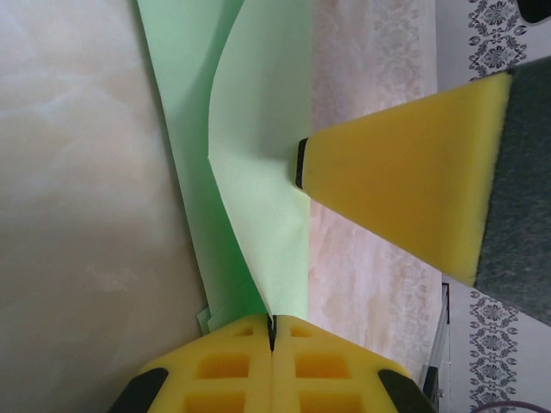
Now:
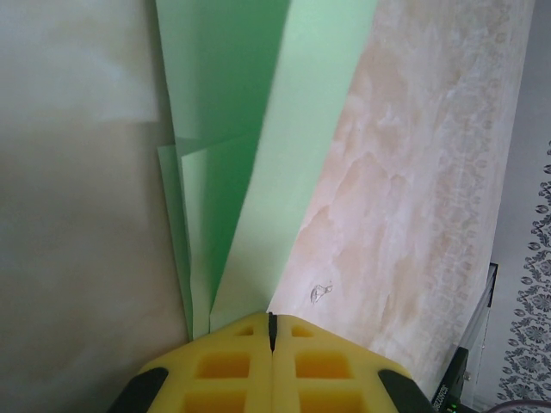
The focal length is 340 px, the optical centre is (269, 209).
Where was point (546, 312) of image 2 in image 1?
[495, 321]
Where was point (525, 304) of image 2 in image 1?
[477, 316]
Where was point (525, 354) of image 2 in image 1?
[486, 362]
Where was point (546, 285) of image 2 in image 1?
[490, 296]
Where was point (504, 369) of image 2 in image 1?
[472, 381]
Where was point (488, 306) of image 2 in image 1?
[447, 323]
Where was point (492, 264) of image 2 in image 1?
[443, 284]
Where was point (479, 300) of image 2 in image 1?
[439, 319]
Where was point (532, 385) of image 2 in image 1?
[497, 392]
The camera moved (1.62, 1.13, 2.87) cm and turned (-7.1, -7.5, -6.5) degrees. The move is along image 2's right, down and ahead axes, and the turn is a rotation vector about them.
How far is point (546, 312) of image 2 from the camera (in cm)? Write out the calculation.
In image 1: (495, 321)
Lens distortion: small
Corrected for the turn = (495, 321) rotated by (7.1, 7.5, 6.5) degrees = (541, 313)
Shift in x = 541 - 546 = -5 px, too small to triangulate
Depth ≈ 52.0 cm
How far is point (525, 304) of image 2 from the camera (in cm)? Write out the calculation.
In image 1: (477, 316)
Lens distortion: small
Corrected for the turn = (477, 316) rotated by (7.1, 7.5, 6.5) degrees = (522, 305)
Shift in x = 522 - 525 = -3 px, too small to triangulate
Depth ≈ 53.4 cm
